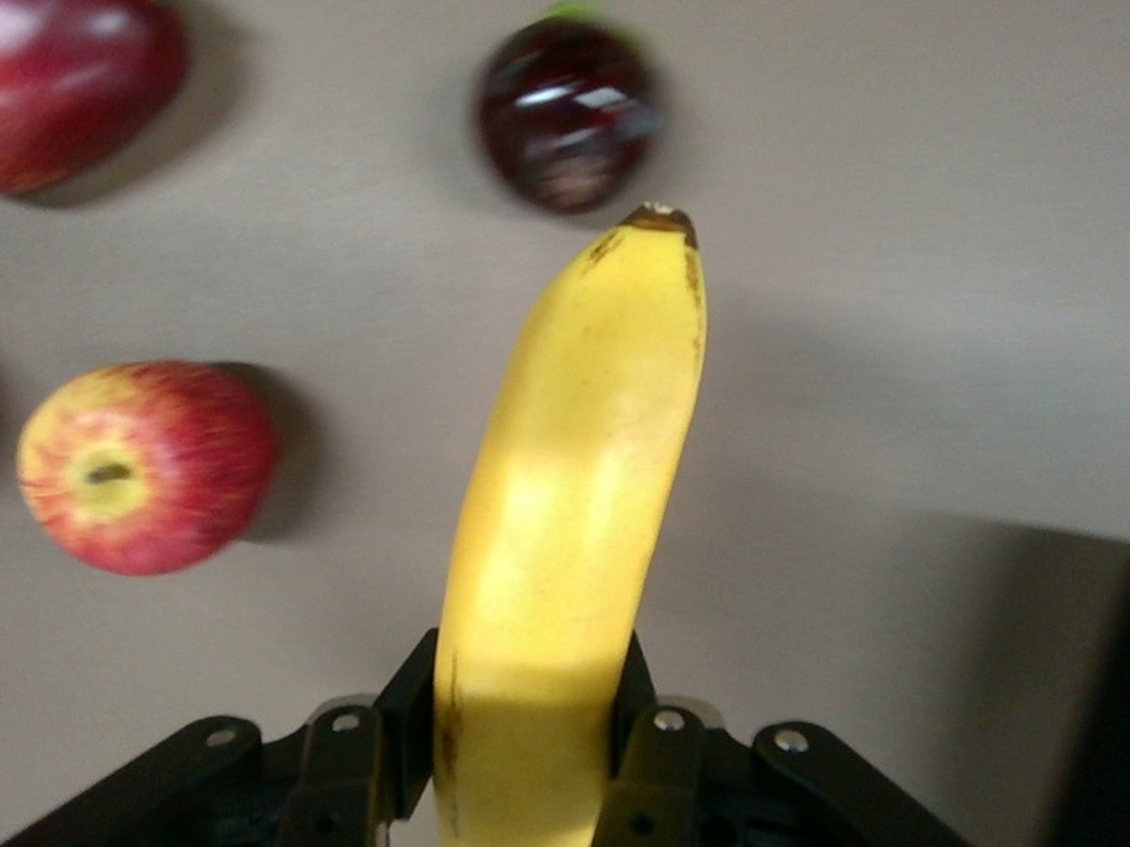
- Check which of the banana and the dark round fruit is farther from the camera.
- The dark round fruit.
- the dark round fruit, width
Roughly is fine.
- 56 mm.
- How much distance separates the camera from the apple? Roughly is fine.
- 213 mm.
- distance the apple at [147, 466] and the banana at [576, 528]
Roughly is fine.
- 164 mm.
